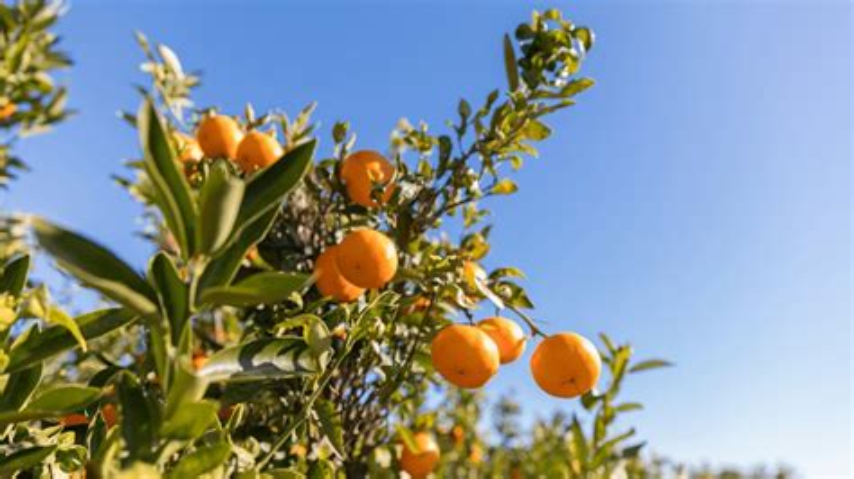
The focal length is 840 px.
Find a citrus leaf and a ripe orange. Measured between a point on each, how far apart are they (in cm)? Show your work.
Citrus leaf: at (166, 179), depth ≈ 47.6 cm
Ripe orange: at (566, 364), depth ≈ 76.8 cm
Difference in the image plane ≈ 31.3 cm
Depth difference = 76.8 − 47.6 = 29.2 cm
Distance = √(difference in the image plane² + depth difference²) = √(31.3² + 29.2²) = 42.8 cm
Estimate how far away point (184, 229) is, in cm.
48.4
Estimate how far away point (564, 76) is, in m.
0.889
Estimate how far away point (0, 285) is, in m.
0.583
